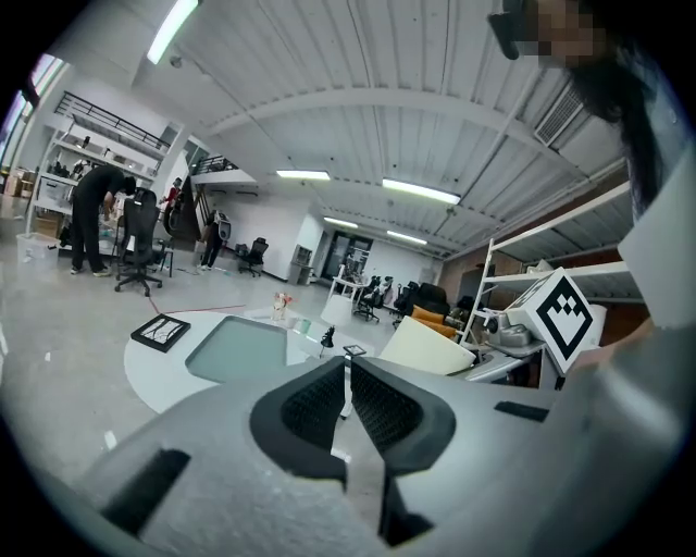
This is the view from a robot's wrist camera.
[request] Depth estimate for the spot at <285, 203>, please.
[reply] Around 479 cm
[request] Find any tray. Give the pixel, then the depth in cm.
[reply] <236, 347>, 40 cm
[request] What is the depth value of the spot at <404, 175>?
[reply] Around 250 cm
